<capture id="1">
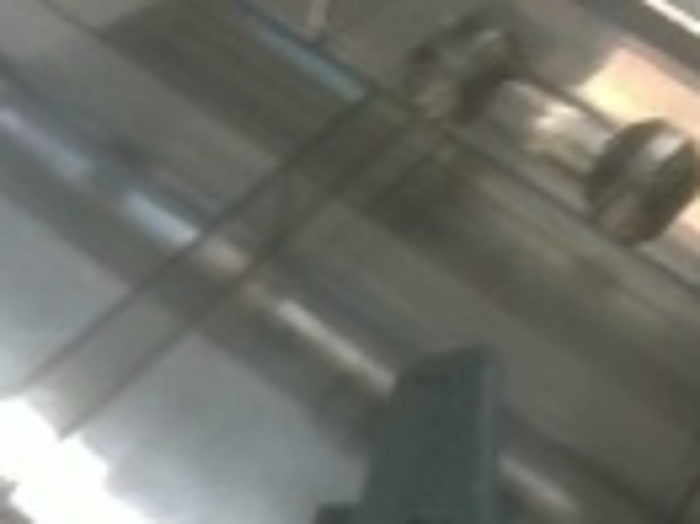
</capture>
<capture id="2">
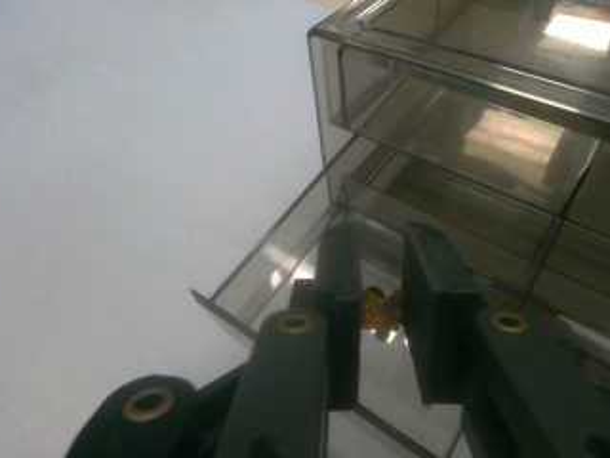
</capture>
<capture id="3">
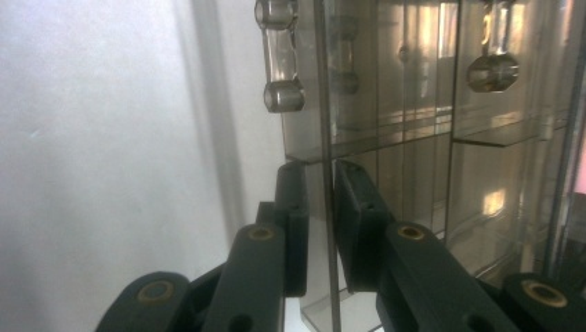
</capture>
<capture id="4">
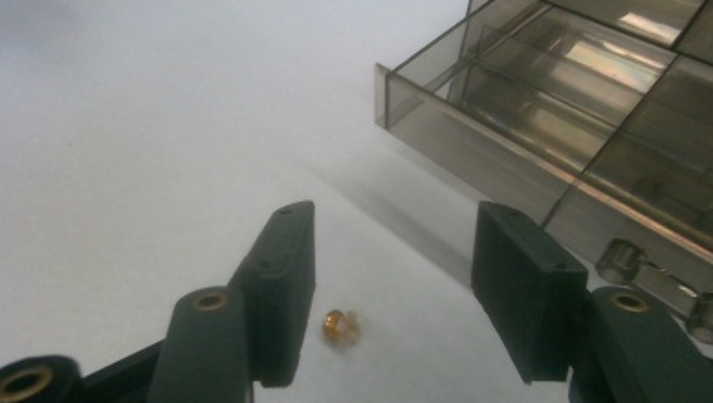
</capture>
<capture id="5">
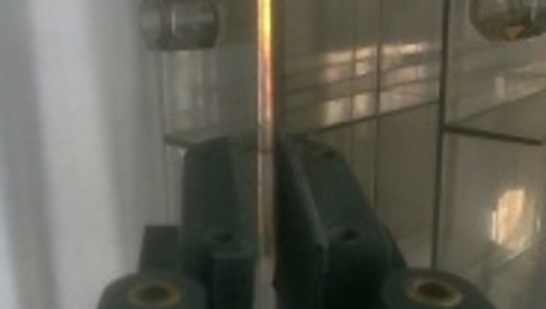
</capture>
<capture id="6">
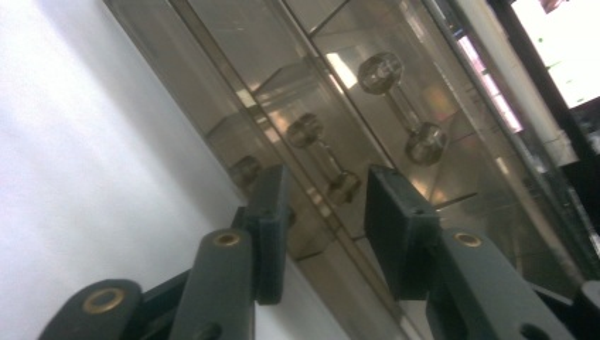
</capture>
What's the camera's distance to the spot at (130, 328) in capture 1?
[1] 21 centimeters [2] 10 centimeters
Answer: 1
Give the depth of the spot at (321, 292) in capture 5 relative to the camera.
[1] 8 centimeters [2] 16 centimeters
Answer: 1
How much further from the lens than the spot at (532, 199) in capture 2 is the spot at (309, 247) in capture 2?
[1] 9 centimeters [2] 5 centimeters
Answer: 1
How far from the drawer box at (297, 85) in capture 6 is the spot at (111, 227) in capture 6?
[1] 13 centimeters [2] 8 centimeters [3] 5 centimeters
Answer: 2
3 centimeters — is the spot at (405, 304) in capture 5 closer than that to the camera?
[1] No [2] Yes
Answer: 1
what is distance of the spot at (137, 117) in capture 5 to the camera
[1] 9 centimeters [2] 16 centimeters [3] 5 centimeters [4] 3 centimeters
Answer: 2
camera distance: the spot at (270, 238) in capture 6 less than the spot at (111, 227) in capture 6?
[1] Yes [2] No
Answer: 1
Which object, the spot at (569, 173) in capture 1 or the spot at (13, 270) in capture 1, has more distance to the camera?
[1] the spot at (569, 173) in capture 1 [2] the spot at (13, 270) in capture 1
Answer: 2
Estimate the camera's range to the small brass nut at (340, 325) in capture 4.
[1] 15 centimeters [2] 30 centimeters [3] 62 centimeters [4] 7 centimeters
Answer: 1
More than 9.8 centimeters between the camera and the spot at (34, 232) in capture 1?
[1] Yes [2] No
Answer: 1
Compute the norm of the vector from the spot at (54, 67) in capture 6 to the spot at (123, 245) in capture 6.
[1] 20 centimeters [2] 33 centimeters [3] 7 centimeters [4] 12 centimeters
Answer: 3
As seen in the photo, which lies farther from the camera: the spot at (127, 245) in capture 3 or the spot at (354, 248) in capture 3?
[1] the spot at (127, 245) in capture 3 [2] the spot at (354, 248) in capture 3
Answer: 1
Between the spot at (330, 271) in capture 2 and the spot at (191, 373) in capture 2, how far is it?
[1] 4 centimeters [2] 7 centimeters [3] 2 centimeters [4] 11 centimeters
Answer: 4
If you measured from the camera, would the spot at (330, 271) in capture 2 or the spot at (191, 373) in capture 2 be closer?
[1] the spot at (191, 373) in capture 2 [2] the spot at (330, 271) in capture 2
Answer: 2
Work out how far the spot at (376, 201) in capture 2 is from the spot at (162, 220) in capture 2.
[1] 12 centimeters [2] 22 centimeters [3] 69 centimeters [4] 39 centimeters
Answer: 1
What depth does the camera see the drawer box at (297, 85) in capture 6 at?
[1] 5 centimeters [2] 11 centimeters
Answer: 2
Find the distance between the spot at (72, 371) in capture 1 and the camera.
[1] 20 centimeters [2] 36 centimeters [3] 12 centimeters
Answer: 1
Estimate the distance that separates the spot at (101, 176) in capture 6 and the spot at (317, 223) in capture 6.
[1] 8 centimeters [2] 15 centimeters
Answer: 1
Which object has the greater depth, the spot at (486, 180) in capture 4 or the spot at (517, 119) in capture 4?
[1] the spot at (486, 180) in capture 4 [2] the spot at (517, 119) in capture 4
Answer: 2
